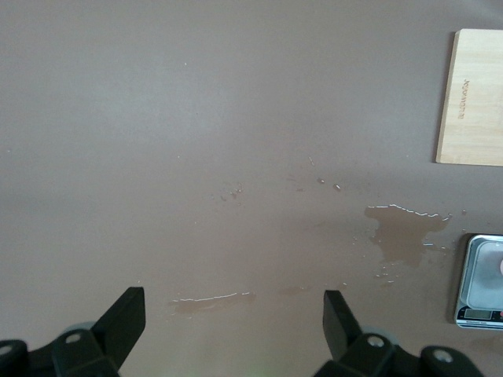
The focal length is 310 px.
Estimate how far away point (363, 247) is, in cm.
62.8
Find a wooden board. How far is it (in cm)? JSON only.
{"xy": [470, 139], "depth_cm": 57.5}
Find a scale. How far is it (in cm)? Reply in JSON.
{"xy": [479, 309], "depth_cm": 60.9}
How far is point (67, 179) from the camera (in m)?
0.62
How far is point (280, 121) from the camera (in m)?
0.59
